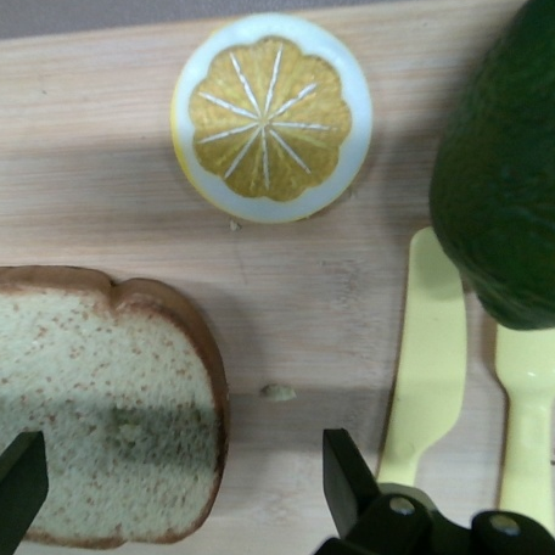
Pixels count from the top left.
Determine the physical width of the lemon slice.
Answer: 58 mm.
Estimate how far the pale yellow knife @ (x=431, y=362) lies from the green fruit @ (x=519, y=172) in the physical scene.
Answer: 85 mm.
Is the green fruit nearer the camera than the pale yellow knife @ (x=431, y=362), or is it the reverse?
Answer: The green fruit.
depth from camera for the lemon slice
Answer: 136 mm.
